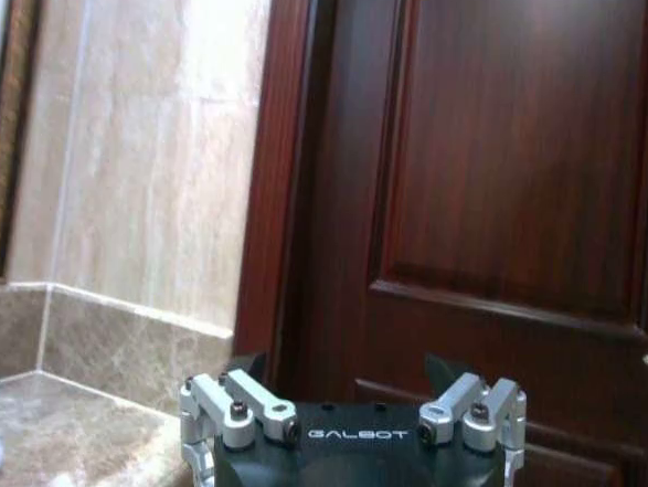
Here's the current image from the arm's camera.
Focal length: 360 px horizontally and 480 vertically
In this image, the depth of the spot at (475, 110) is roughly 0.626 m.
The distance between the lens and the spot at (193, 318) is 0.613 m.
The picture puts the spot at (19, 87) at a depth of 0.591 m.
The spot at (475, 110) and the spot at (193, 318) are 0.555 m apart.
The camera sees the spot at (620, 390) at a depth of 0.552 m.
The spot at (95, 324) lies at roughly 0.646 m from the camera.
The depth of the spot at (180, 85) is 0.663 m.
